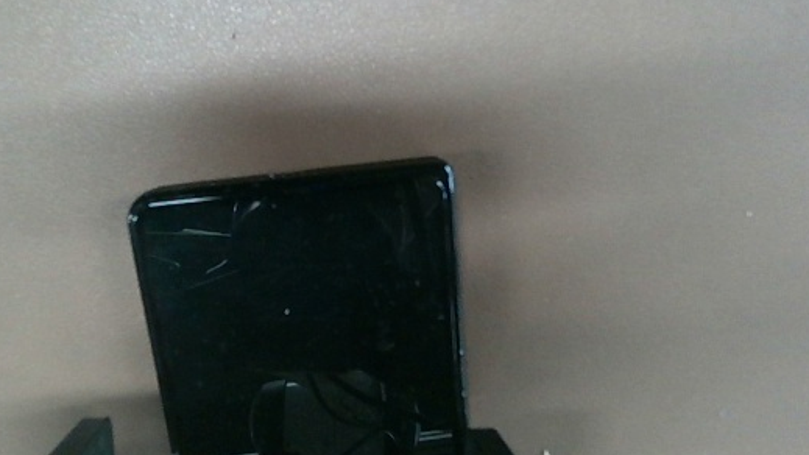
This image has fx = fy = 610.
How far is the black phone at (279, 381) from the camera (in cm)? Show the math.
Real size: about 6.8 cm
Opposite edges: (161, 388), (461, 372)
Size in pixels = sqrt((461 - 161)^2 + (388 - 372)^2) = 300 px
Distance from the camera = focal length * real size / size in pixels = 610 * 6.8 / 300 = 13.8 cm
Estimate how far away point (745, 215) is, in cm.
14.1
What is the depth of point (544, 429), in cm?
15.5
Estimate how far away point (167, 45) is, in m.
0.132
